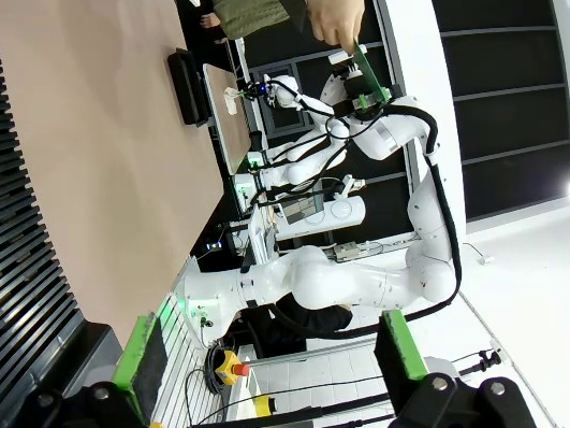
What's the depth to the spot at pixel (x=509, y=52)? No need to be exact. Close to 4.4 m.
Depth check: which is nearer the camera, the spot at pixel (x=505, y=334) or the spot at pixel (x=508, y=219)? The spot at pixel (x=505, y=334) sits closer.
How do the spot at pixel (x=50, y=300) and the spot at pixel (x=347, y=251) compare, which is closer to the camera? Should be the spot at pixel (x=50, y=300).
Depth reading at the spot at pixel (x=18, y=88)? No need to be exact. 0.3 m, roughly.
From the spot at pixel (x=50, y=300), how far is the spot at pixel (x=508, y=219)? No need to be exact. They're about 5.9 m apart.
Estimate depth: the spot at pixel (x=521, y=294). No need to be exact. About 3.6 m.
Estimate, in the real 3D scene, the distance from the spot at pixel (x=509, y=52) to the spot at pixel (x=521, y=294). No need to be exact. I'd say 3.2 m.
